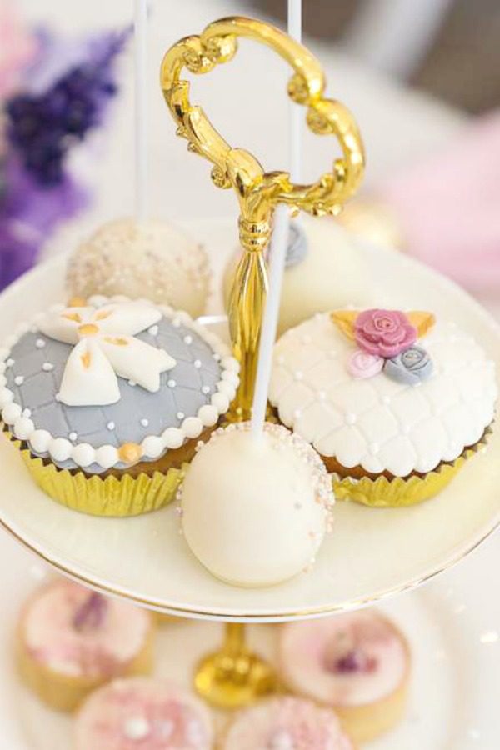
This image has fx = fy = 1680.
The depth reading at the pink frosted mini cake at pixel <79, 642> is 0.61 m.
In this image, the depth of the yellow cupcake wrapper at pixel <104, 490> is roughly 0.48 m.
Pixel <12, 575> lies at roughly 0.65 m from the camera.
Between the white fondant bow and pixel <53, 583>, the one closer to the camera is the white fondant bow.
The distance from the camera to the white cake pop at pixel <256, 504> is 0.45 m.
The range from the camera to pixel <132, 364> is 0.47 m.
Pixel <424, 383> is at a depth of 0.48 m.
